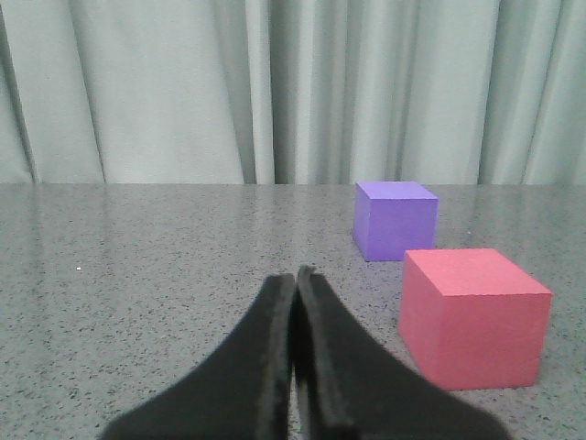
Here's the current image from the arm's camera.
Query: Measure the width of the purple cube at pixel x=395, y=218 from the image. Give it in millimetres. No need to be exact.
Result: 80 millimetres
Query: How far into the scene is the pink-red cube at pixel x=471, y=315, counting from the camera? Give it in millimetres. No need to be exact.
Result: 236 millimetres
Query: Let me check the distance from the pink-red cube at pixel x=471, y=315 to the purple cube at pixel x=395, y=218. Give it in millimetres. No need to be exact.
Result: 168 millimetres
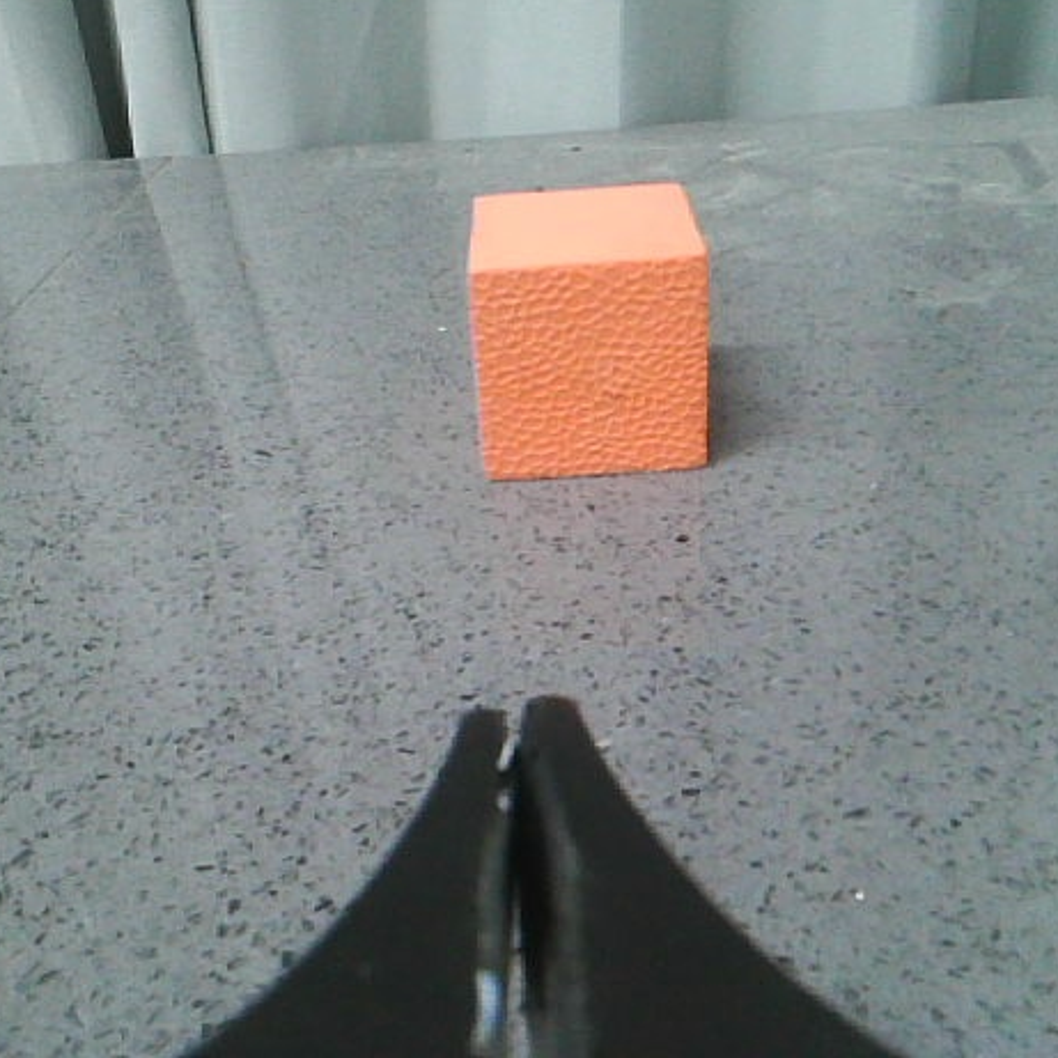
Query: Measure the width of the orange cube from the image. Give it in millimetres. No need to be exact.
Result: 59 millimetres
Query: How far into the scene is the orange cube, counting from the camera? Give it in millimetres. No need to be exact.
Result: 280 millimetres
